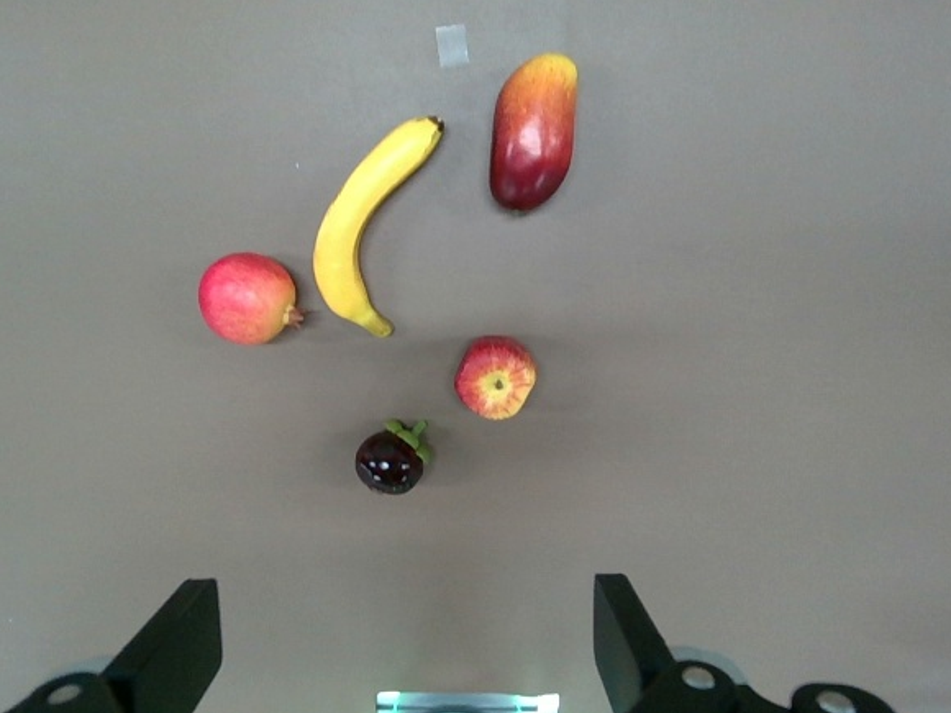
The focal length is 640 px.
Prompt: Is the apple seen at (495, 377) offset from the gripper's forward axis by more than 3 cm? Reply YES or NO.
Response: YES.

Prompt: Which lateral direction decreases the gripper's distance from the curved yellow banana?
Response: Left.

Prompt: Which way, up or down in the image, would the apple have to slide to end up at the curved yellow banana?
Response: Up.

